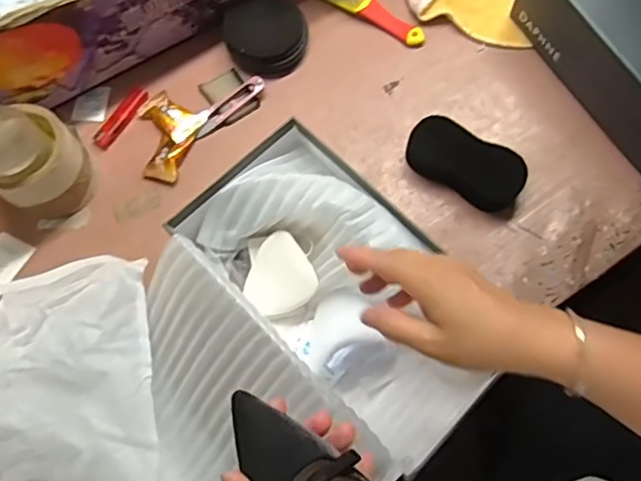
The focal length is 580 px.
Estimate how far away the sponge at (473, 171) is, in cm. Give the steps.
Endpoints: (410, 132), (521, 193)
Actual size ≈ 13.4 cm
Size in pixels = √((521 − 410)² + (193 − 132)²) = 127 px
Distance = focal length × actual size ÷ size in pixels = 580 × 13.4 ÷ 127 = 61.2 cm
